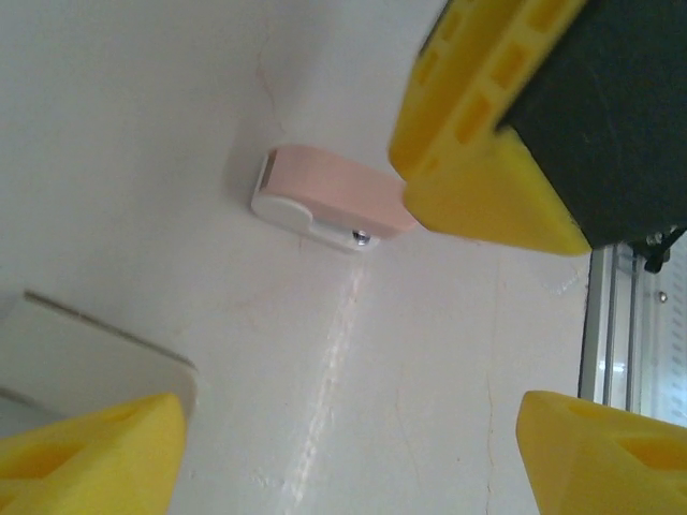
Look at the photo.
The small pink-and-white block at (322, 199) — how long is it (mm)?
roughly 64mm
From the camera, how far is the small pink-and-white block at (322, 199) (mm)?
roughly 161mm
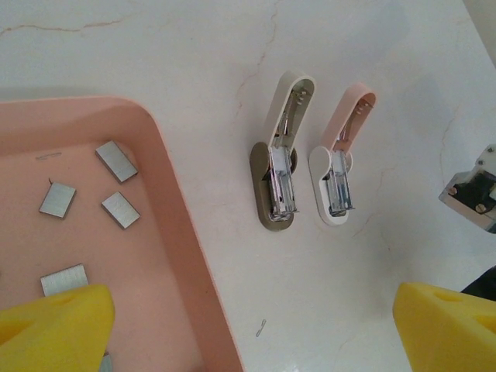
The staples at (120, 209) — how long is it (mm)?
roughly 20mm
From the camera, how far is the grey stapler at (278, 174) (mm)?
roughly 224mm
